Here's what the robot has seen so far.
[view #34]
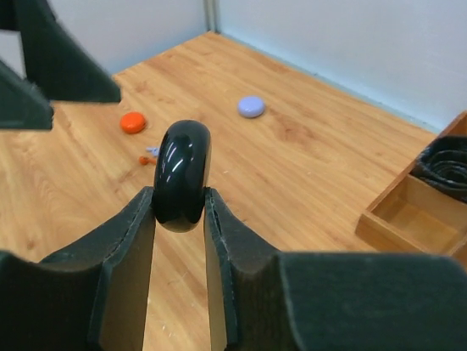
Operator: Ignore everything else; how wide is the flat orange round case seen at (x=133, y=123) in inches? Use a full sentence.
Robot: In reality, the flat orange round case seen at (x=133, y=123) is 2.0 inches wide.
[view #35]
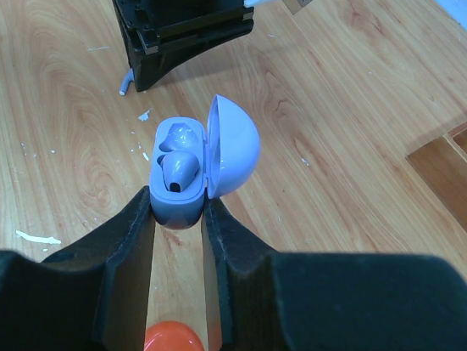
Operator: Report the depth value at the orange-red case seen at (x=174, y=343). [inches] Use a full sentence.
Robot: The orange-red case seen at (x=174, y=343) sits 8.4 inches from the camera.
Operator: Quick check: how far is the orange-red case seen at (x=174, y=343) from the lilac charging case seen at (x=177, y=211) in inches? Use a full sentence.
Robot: distance from the orange-red case seen at (x=174, y=343) to the lilac charging case seen at (x=177, y=211) is roughly 5.7 inches
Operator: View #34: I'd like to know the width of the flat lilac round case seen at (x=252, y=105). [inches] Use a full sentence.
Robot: The width across the flat lilac round case seen at (x=252, y=105) works out to 2.0 inches.
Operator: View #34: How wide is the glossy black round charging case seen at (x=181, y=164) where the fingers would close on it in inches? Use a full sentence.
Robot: A grasp on the glossy black round charging case seen at (x=181, y=164) requires a jaw opening of about 0.8 inches.
